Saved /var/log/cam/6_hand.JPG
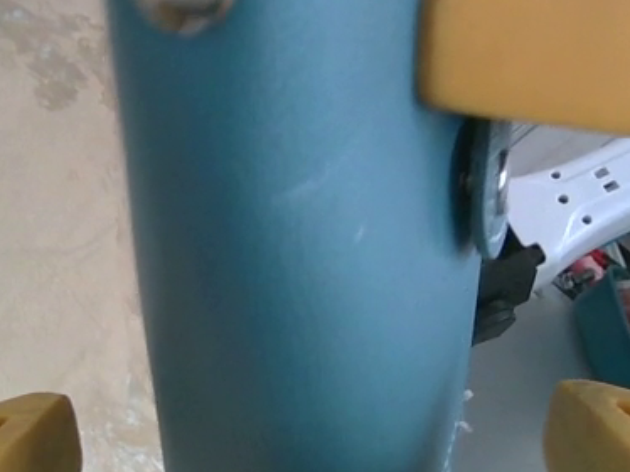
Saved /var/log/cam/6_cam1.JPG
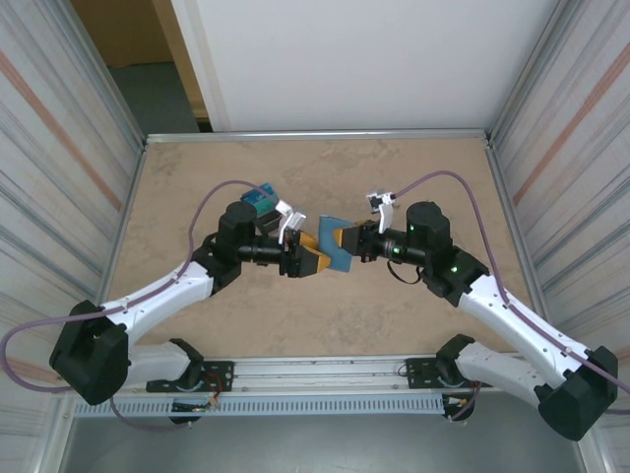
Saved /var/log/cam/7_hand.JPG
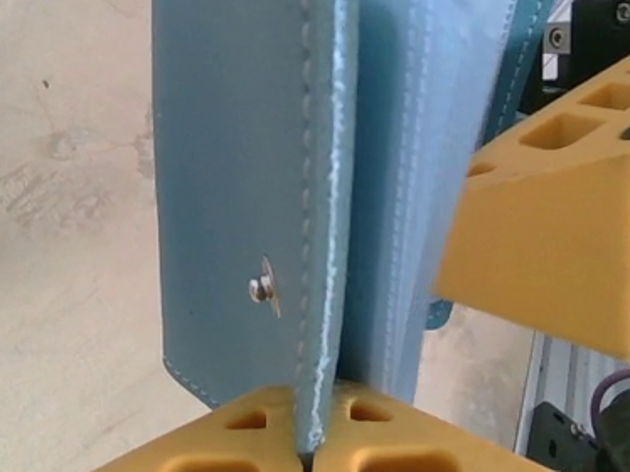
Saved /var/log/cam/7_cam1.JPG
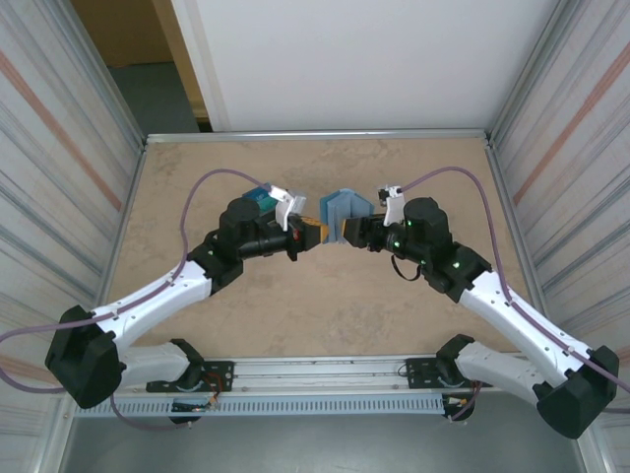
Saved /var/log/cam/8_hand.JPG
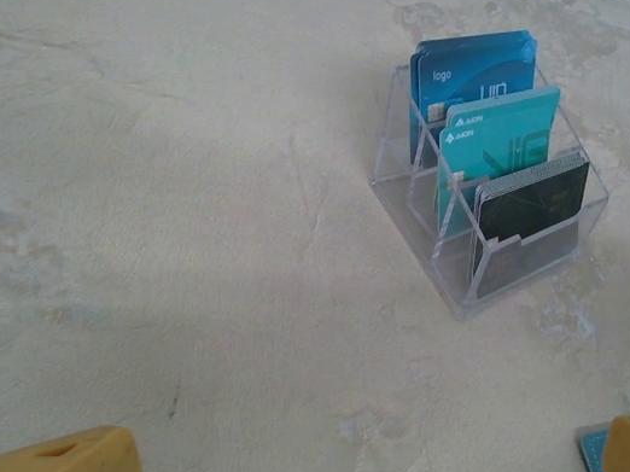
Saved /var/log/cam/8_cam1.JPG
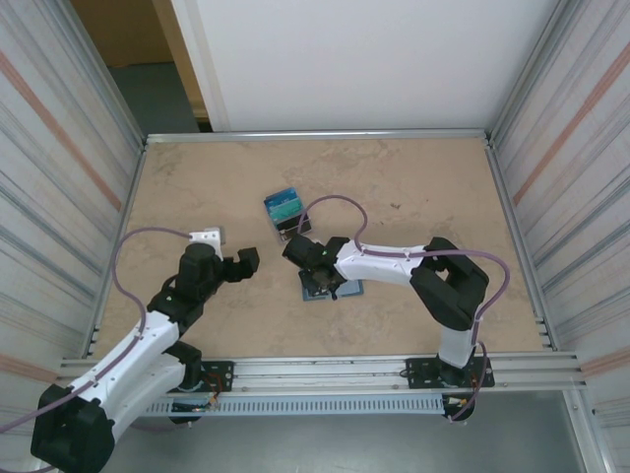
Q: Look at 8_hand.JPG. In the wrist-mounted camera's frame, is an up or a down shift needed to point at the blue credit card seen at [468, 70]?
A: Needs to go up.
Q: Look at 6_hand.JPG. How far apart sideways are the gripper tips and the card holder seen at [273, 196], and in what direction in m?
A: For the card holder seen at [273, 196]: 0.003 m to the left.
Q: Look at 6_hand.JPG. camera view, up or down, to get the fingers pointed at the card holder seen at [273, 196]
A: Up from the camera's view.
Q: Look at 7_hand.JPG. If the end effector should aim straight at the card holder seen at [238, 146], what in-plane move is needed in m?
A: 0.010 m to the left and 0.035 m up, then it's aligned.
